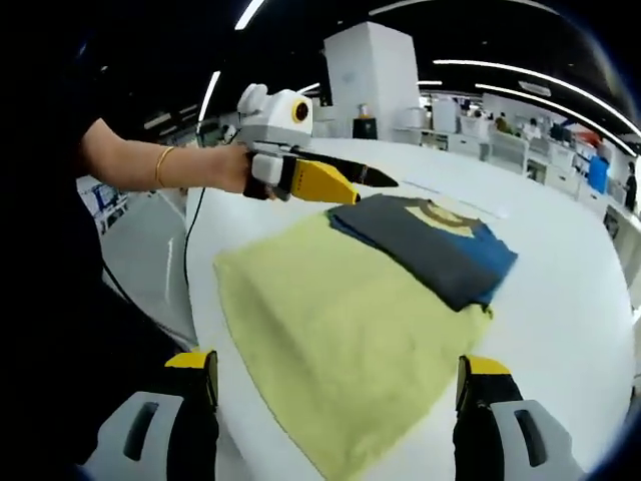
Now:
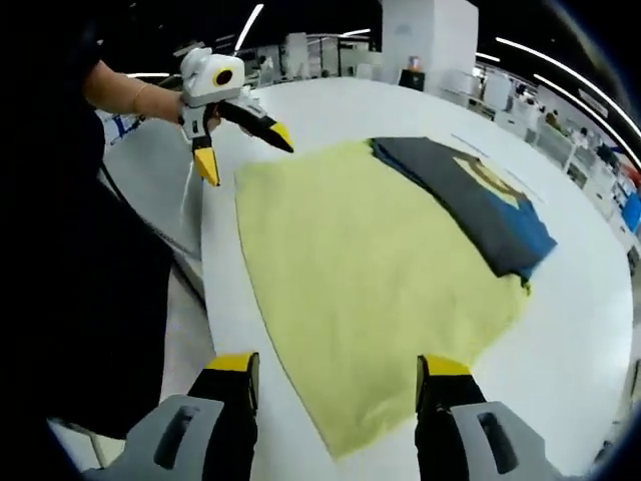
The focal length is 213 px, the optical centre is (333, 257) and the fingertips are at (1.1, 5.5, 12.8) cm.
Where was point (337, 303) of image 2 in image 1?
[313, 367]
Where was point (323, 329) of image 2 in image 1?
[305, 390]
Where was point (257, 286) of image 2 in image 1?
[249, 364]
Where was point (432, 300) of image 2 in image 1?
[393, 350]
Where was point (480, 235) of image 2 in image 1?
[435, 278]
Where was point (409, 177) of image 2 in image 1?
[363, 241]
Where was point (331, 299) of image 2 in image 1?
[308, 365]
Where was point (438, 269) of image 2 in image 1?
[396, 321]
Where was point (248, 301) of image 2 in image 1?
[245, 379]
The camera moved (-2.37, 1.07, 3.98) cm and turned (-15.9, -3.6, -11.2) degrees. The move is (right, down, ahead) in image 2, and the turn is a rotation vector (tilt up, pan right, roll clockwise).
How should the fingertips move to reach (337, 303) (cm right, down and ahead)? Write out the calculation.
Same point in image 1: (313, 367)
Lens distortion: too large to triangulate
Depth by eye: about 16.1 cm
Right of the camera = (x - centre x) * depth / focal length = (337 - 333) * 16.1 / 213 = 0.3 cm
Down from the camera = (y - centre y) * depth / focal length = (303 - 257) * 16.1 / 213 = 3.5 cm
Offset = (right, down, depth) - fingertips = (0.3, 3.5, 16.1) - (1.1, 5.5, 12.8) = (-0.8, -2.0, 3.3) cm
Is that point where the fingertips would close? no
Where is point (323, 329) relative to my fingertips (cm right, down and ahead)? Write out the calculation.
Same point in image 1: (305, 390)
Lens distortion: too large to triangulate
Depth by eye: about 14.8 cm
Right of the camera: about -0.7 cm
Down from the camera: about 5.2 cm
Offset = (right, down, depth) - fingertips = (-0.7, 5.2, 14.8) - (1.1, 5.5, 12.8) = (-1.8, -0.3, 2.0) cm
Is that point where the fingertips would close? no
